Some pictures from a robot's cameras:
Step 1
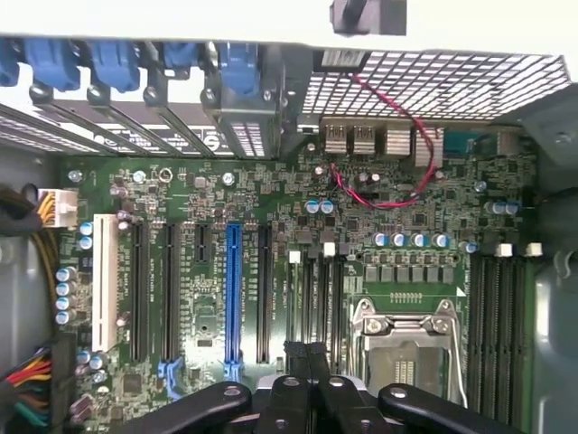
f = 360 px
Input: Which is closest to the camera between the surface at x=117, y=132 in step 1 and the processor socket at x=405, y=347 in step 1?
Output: the surface at x=117, y=132 in step 1
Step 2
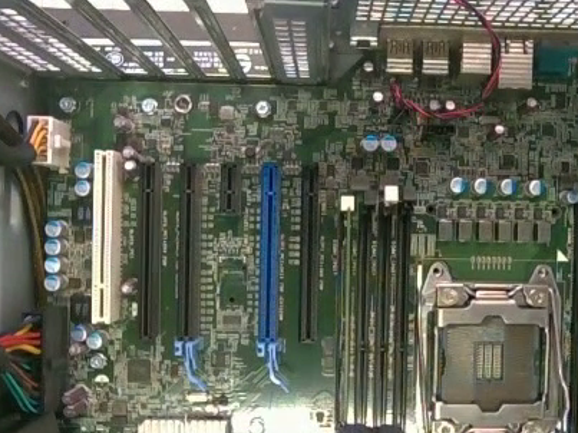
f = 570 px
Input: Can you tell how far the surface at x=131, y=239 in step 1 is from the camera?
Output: 23.2 cm
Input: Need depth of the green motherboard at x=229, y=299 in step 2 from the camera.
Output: 30.0 cm
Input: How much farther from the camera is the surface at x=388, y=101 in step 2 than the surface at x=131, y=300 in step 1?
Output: 7.0 cm
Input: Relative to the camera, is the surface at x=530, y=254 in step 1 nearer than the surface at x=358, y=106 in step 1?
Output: no
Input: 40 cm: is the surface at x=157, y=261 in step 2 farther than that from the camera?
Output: no
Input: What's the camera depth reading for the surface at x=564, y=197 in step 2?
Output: 28.8 cm
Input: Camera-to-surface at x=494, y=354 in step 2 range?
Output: 28.9 cm
